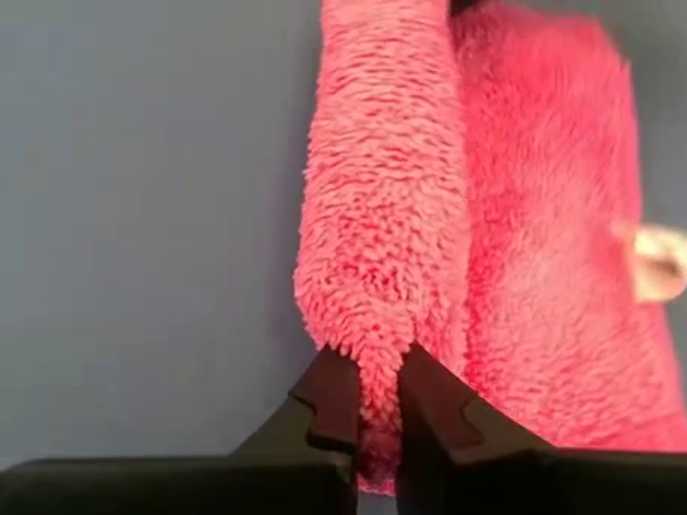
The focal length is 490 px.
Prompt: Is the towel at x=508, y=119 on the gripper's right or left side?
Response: right

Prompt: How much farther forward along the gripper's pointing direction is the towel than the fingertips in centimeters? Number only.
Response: 4.9

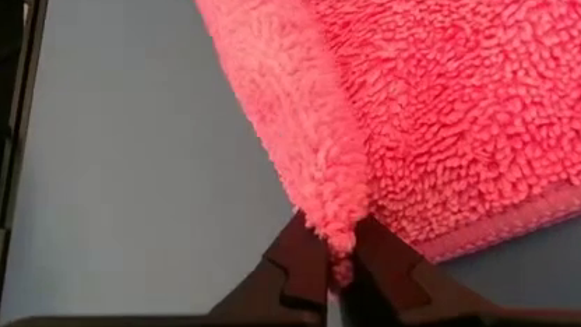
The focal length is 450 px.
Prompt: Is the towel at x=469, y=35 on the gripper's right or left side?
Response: right

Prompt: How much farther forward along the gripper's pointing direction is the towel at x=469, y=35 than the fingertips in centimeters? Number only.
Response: 0.8

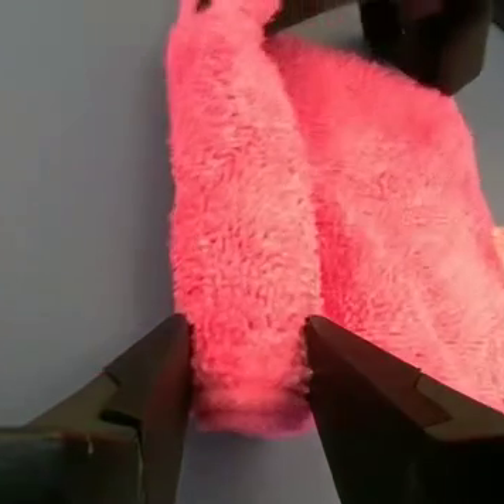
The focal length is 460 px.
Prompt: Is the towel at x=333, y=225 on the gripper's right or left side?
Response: right

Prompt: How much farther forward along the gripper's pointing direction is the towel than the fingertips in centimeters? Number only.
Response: 5.6

